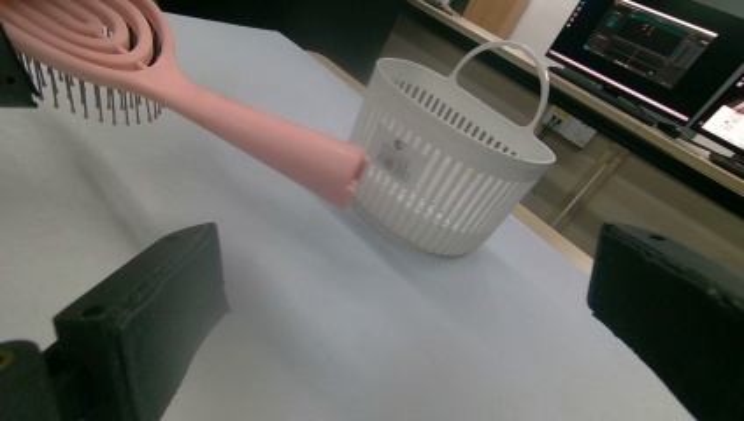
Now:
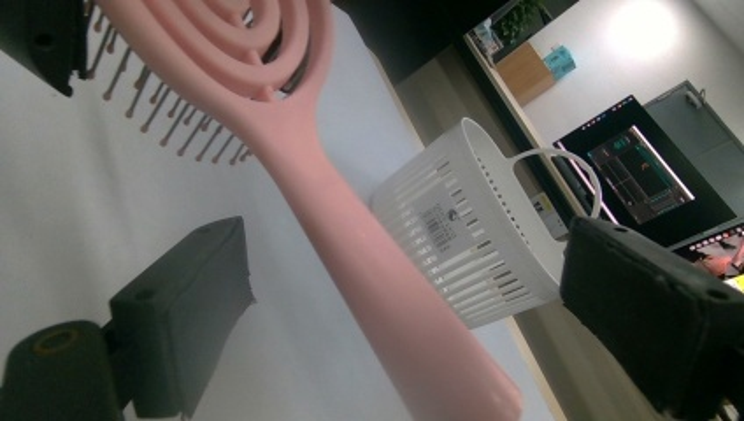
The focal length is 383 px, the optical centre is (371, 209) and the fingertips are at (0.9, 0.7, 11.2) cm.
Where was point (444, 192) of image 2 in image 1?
[384, 129]
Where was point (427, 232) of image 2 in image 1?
[387, 171]
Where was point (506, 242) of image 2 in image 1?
[457, 147]
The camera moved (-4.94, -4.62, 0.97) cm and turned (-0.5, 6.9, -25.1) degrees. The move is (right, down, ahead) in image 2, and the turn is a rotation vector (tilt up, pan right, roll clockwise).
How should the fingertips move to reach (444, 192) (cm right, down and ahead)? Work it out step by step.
Same point in image 1: (384, 129)
Lens distortion: small
Corrected for the turn = (384, 129) rotated by (0.5, -6.9, 25.1) degrees = (373, 129)
Parallax in x = 373 - 444 = -71 px
Pixels from centre = 373 - 371 = 2 px
Depth = (focal length · move right - pixels from centre · move ahead) / parallax = (383 · (-4.94) - 2 · 0.97) / (-71) = (-1892.02 - 1.94) / (-71) = -1893.96 / (-71) = 26.7 cm
Right of the camera = (x - centre x) · depth / focal length = (444 - 371) · 26.7 / 383 = 5.1 cm
Down from the camera = (y - centre y) · depth / focal length = (192 - 209) · 26.7 / 383 = -1.2 cm
From the fingertips = (right, down, depth) - fingertips = (5.1, -1.2, 26.7) - (0.9, 0.7, 11.2) = (4.2, -1.9, 15.5) cm
Is that point where the fingertips would close? no
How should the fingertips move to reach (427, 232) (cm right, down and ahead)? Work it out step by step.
Same point in image 1: (387, 171)
Lens distortion: small
Corrected for the turn = (387, 171) rotated by (0.5, -6.9, 25.1) degrees = (358, 168)
Parallax in x = 358 - 427 = -69 px
Pixels from centre = 358 - 371 = -13 px
Depth = (focal length · move right - pixels from centre · move ahead) / parallax = (383 · (-4.94) - (-13) · 0.97) / (-69) = (-1892.02 - (-12.61)) / (-69) = -1879.41 / (-69) = 27.2 cm
Right of the camera = (x - centre x) · depth / focal length = (427 - 371) · 27.2 / 383 = 4.0 cm
Down from the camera = (y - centre y) · depth / focal length = (232 - 209) · 27.2 / 383 = 1.6 cm
From the fingertips = (right, down, depth) - fingertips = (4.0, 1.6, 27.2) - (0.9, 0.7, 11.2) = (3.1, 0.9, 16.0) cm
Is that point where the fingertips would close? no
